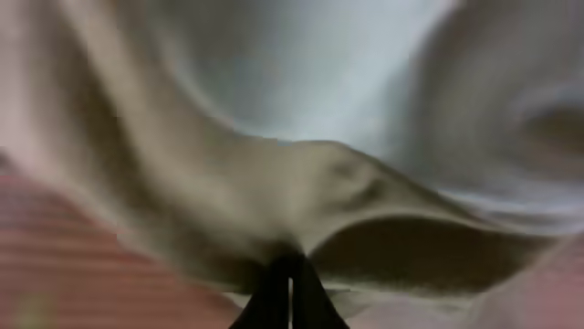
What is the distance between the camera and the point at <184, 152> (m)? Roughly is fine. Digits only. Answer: 0.07
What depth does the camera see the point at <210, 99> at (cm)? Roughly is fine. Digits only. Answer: 6
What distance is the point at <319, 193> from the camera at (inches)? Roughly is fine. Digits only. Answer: 3
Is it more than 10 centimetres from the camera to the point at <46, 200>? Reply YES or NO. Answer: NO.
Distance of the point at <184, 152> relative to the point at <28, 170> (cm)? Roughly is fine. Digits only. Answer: 3
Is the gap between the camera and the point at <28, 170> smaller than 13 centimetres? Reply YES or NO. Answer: YES.
